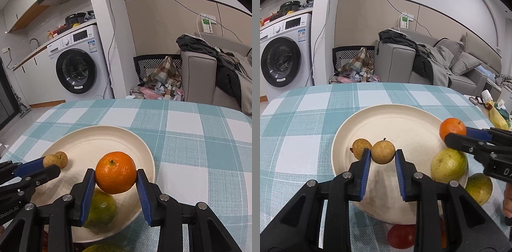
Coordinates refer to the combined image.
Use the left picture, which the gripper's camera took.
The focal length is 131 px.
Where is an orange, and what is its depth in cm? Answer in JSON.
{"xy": [115, 172], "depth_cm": 10.6}
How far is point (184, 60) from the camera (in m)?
0.660
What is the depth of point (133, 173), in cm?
11.1
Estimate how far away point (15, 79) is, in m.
1.573
